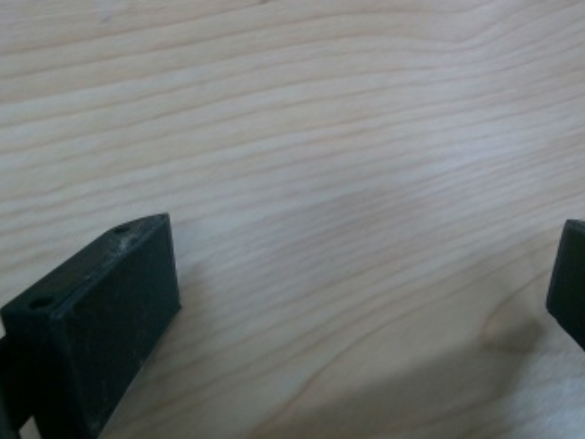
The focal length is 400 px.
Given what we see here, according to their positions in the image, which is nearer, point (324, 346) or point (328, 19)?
point (324, 346)

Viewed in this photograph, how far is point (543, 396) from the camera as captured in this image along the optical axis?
8.8 centimetres

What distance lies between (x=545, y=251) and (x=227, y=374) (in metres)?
0.089

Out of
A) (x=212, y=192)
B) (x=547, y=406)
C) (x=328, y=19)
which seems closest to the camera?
(x=547, y=406)

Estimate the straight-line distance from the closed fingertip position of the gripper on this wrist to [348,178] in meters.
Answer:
0.020

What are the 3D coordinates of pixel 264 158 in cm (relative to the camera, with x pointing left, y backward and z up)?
(0.8, -11.8, 1.8)

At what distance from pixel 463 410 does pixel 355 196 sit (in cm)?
6.0

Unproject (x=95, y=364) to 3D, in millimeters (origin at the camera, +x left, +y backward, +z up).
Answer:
(31, -66, -23)

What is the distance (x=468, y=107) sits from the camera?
0.125 m

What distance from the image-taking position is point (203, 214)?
11.1cm

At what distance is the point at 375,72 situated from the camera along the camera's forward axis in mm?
132

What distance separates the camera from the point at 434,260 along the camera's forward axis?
10.3 centimetres

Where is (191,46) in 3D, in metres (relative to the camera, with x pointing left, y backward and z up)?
(0.034, -0.138, 0.059)

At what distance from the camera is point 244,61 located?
13.5cm

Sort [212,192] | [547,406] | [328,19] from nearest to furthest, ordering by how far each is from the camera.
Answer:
1. [547,406]
2. [212,192]
3. [328,19]

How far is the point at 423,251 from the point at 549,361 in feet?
0.131

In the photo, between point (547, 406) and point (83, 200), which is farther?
point (83, 200)

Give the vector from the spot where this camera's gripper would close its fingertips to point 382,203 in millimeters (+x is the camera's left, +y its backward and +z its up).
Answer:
(-7, 2, 12)

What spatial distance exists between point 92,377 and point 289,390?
43 mm

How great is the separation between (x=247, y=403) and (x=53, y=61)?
0.124 metres

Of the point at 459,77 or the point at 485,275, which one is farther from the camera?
the point at 459,77

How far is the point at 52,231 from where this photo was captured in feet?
0.361

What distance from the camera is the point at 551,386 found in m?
0.089

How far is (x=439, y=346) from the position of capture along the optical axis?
9.4cm

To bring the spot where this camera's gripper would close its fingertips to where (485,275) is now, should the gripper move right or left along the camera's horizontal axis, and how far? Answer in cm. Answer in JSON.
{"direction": "right", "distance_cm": 3.2}

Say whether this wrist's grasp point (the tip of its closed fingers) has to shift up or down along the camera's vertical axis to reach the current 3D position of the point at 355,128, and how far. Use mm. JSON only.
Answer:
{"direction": "up", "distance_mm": 36}
